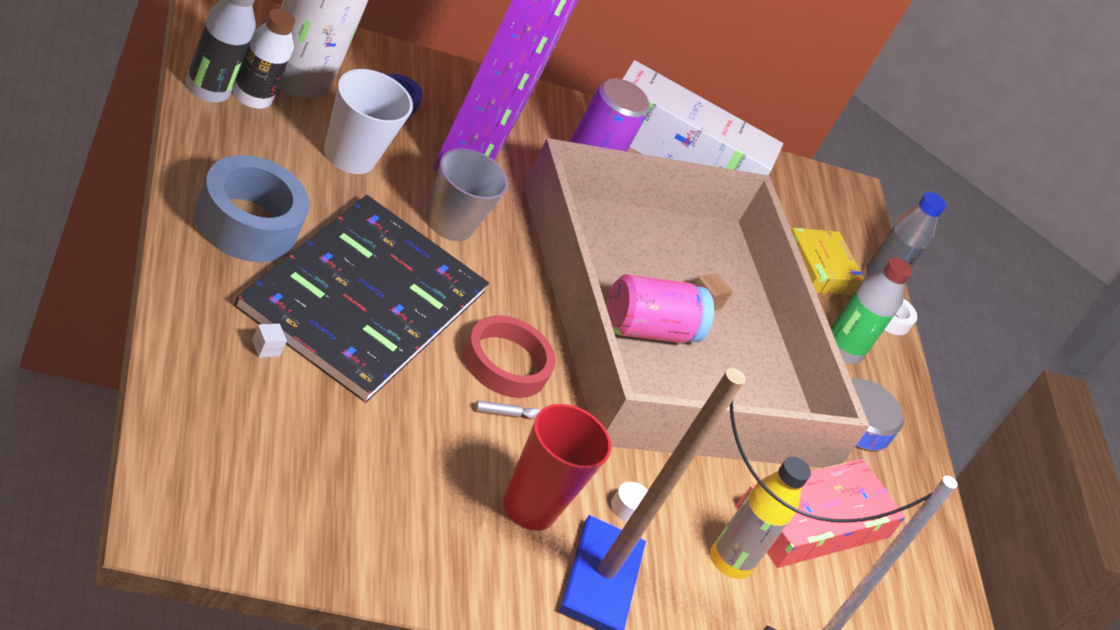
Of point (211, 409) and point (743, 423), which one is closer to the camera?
point (211, 409)

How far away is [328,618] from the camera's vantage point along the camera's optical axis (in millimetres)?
1897

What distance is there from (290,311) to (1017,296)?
8.654ft

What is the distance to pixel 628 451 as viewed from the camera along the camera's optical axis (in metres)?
2.194

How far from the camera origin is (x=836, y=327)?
2440 millimetres

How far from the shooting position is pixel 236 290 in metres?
2.131

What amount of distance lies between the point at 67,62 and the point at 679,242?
1.685 meters

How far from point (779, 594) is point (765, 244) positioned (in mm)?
516

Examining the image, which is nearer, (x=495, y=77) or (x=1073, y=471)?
(x=495, y=77)

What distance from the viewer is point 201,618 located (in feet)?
9.905

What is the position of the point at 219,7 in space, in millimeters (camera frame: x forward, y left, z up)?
(2260, 372, 336)

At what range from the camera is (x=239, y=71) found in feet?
7.662

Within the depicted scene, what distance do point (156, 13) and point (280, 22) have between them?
0.536m

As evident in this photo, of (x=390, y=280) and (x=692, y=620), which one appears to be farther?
(x=390, y=280)

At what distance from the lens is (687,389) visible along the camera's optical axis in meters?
2.297

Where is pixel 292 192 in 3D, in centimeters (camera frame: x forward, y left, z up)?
(219.7, 28.4, 13.1)

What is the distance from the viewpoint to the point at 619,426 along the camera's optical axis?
2166 mm

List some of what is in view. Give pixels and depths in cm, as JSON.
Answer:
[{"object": "cup", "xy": [365, 119], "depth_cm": 226.6}]
